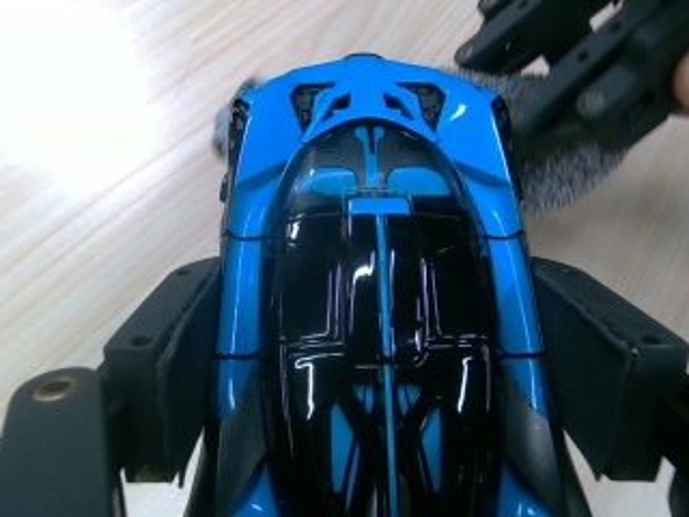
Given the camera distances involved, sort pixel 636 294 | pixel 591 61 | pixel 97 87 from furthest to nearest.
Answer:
pixel 97 87
pixel 636 294
pixel 591 61

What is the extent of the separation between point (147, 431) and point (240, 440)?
1.4 cm

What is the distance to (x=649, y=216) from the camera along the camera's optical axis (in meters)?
0.236

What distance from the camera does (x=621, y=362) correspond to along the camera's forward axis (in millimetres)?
63

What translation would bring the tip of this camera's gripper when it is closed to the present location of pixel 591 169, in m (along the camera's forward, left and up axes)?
(0.045, -0.077, 0.037)

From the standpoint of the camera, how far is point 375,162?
0.091m

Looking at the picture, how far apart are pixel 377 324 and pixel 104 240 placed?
0.177 m

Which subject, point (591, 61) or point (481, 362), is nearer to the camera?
point (481, 362)

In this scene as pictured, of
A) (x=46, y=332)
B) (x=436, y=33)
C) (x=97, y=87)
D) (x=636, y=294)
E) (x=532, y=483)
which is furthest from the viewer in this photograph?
(x=436, y=33)

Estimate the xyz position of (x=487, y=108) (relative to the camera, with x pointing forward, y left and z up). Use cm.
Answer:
(9.9, -3.0, 3.1)

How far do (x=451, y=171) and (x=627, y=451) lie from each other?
5.4 cm

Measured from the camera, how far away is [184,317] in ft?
0.233

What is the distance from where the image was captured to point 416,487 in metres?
0.067

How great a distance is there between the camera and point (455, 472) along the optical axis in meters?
0.068

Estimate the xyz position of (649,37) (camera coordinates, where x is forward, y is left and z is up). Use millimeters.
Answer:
(123, -79, 57)

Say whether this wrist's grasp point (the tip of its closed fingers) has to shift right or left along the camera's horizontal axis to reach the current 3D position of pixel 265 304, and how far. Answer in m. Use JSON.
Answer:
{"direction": "left", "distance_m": 0.019}

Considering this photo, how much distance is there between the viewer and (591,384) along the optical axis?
0.070 meters

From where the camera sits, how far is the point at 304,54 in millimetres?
281

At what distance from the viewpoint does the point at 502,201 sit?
9.0 centimetres

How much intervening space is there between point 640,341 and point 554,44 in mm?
142

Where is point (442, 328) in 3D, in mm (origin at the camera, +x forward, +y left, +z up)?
(76, -16, -11)

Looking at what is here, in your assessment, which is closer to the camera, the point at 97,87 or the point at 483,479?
the point at 483,479

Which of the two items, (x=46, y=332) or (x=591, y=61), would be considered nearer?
(x=591, y=61)

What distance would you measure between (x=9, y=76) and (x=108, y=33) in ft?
0.203

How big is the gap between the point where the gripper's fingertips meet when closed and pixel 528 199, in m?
0.084

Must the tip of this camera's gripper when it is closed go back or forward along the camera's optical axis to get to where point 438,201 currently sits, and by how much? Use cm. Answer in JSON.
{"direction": "back", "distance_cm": 2.8}

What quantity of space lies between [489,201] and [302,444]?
56mm
